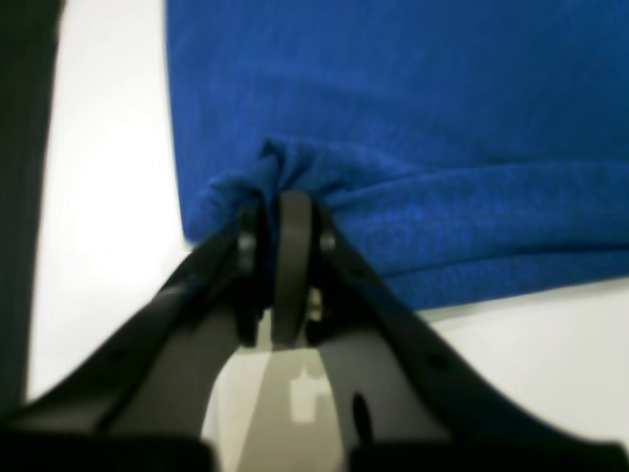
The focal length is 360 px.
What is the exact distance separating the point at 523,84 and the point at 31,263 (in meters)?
0.265

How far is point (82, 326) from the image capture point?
0.522 ft

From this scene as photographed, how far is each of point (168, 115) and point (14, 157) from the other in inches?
3.13

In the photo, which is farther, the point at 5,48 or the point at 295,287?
the point at 5,48

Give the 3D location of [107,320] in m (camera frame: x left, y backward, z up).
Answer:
(0.099, -0.162, -0.040)

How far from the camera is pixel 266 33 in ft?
0.619

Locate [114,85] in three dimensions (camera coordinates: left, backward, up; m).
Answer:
(0.109, -0.185, 0.082)

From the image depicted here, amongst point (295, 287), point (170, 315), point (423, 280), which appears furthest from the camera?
point (423, 280)

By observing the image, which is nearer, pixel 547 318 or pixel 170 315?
pixel 170 315

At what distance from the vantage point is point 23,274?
158mm

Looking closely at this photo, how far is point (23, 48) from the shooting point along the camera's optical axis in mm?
178

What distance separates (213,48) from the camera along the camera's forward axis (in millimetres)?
188

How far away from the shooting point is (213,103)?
17.7cm

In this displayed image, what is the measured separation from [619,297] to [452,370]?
22.0 centimetres

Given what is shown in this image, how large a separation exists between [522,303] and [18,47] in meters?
0.308

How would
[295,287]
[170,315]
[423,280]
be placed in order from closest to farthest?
[170,315], [295,287], [423,280]

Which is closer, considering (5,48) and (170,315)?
(170,315)

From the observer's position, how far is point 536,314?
0.677 ft

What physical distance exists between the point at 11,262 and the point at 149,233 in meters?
0.065

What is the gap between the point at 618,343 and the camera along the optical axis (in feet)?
0.701

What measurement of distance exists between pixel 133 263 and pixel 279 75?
120 mm

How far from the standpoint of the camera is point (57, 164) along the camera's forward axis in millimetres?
171

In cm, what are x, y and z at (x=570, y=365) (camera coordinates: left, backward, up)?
(-13.9, -20.5, -7.1)
